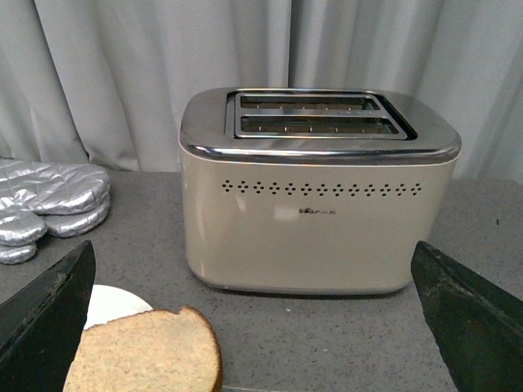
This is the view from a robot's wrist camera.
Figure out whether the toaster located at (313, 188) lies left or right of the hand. Right
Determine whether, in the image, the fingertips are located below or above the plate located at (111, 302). Above
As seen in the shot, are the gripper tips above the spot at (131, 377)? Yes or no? Yes
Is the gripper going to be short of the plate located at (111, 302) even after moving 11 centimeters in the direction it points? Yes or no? Yes
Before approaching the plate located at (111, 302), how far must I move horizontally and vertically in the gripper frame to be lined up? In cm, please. Left by 11.2 centimeters / down by 24.4 centimeters
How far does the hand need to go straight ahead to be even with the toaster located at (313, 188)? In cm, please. 19.6 centimeters
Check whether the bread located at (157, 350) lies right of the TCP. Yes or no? No
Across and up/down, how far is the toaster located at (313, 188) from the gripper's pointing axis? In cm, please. Right by 7.5 centimeters / down by 11.0 centimeters
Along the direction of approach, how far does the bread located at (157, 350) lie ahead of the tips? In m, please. 0.126 meters
